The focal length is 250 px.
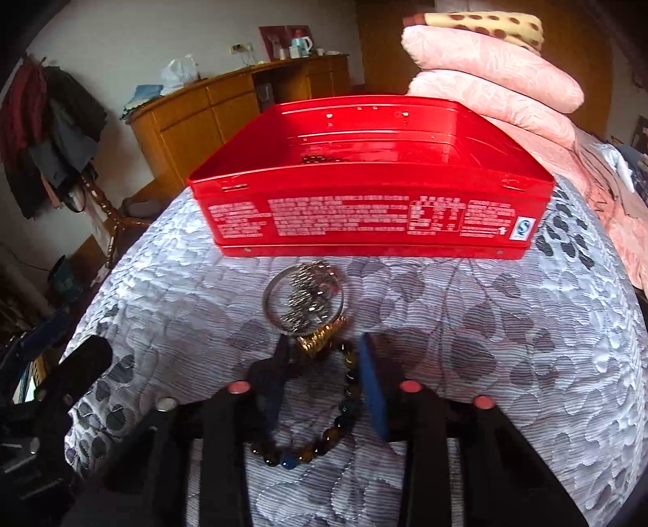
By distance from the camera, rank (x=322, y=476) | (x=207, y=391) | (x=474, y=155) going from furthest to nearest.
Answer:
(x=474, y=155), (x=207, y=391), (x=322, y=476)

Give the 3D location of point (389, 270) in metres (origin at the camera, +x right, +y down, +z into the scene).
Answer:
(0.043, -0.004, 0.158)

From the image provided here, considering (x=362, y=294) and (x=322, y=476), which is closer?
(x=322, y=476)

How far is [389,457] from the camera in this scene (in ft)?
0.29

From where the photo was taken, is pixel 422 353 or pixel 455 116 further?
pixel 455 116

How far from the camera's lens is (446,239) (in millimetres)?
146

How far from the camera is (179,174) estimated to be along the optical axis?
1.23 metres

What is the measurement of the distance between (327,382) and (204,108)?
1.66m

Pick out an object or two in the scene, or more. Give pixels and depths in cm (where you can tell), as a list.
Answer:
- red tin box (373,195): 12.9 cm
- dark beaded bracelet (324,426)
- sparkly chain (306,296)
- gold charm (320,339): 12.7 cm
- dark bead string (320,158)

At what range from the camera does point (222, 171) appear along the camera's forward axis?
0.584 feet

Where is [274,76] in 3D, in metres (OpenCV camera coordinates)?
(-0.431, -1.744, 1.619)

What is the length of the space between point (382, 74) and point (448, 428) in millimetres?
4226

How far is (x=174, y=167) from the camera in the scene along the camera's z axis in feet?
3.87

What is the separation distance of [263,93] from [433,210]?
195.5cm

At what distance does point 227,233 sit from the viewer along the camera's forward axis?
0.17 metres

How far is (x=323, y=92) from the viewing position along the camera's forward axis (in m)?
1.92

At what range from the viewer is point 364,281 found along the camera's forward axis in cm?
15.5

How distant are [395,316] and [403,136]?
0.27 metres
